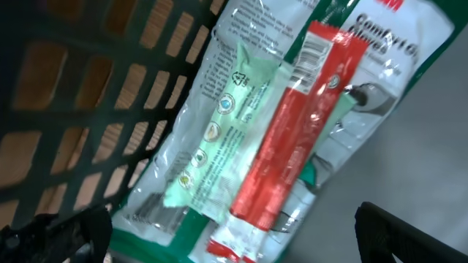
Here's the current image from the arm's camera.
Input: How far do you have to raise or lower the gripper, in its own frame, to point straight at the red packet at [293, 139]? Use meters. A rough figure will do.
Output: 0.01 metres up
Input: Would the gripper still be short of the red packet at [293, 139] after advancing 0.019 metres in the direction it points? Write 1 for yes and 0 for no.
Output: 1
Input: In which direction and by how much should the end effector translate sideways to align with the red packet at [293, 139]? Use meters. A rough figure will do.
Output: 0.03 metres right
